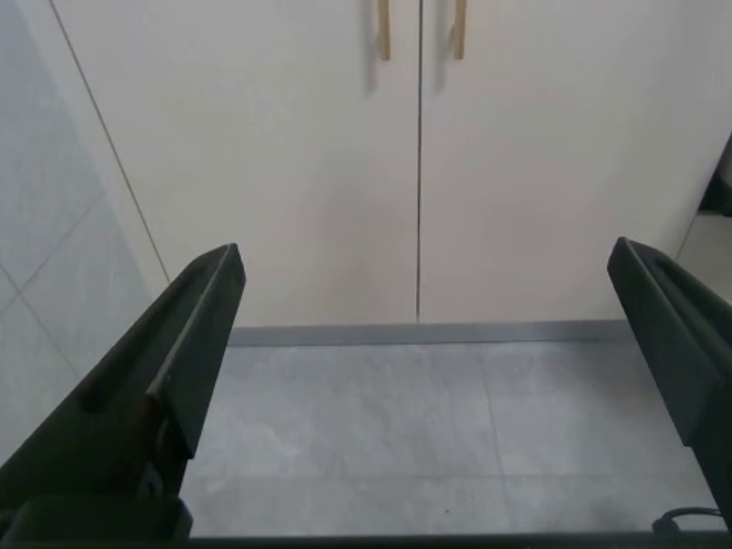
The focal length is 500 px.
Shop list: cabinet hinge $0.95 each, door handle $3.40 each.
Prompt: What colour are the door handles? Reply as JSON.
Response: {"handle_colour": "gold"}

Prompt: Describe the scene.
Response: A pair of pale doors with slim vertical handles stands above a grey tiled floor. Two dark gripper fingers reach in from the left and right sides. A bit of dark cable is visible at the lower right.

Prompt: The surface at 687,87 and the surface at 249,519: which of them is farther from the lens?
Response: The surface at 249,519

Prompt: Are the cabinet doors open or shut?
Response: The cabinet doors are shut.

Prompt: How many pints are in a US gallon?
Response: 8 pints

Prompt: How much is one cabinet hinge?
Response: One cabinet hinge costs $0.95.

